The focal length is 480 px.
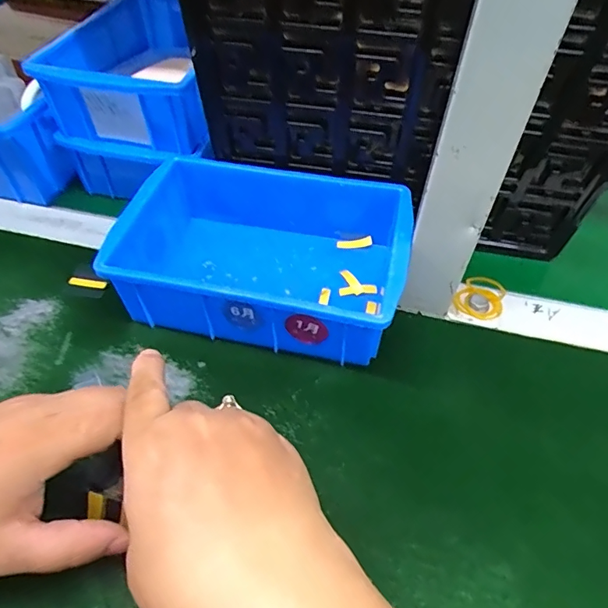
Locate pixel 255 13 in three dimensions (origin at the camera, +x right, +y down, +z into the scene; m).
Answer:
(-0.028, -0.169, 0.278)

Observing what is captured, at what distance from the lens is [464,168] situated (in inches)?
10.63

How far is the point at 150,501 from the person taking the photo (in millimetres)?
171

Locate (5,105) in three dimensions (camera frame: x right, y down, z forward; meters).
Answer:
(-0.287, -0.191, 0.460)

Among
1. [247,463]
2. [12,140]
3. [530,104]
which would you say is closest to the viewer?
[247,463]

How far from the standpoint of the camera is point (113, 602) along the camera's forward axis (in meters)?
0.244

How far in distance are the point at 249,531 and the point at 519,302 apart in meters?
0.301

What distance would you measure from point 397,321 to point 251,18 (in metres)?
0.227

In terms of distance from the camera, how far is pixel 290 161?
37.8 cm

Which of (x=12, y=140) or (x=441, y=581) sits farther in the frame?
(x=12, y=140)

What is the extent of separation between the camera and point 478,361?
354mm

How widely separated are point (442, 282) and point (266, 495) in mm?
218

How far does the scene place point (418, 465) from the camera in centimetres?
30.0

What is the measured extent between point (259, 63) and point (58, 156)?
240 mm

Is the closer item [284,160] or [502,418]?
[502,418]

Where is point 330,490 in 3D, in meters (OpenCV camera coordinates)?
(0.016, 0.111, 0.285)

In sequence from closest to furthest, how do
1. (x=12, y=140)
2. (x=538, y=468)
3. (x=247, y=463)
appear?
1. (x=247, y=463)
2. (x=538, y=468)
3. (x=12, y=140)

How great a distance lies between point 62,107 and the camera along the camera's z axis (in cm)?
39.9

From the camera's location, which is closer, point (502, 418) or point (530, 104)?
point (530, 104)

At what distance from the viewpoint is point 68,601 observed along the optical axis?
0.812 feet

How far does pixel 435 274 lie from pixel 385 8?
168mm

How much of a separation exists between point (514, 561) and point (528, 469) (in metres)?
0.059

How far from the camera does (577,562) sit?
264 millimetres
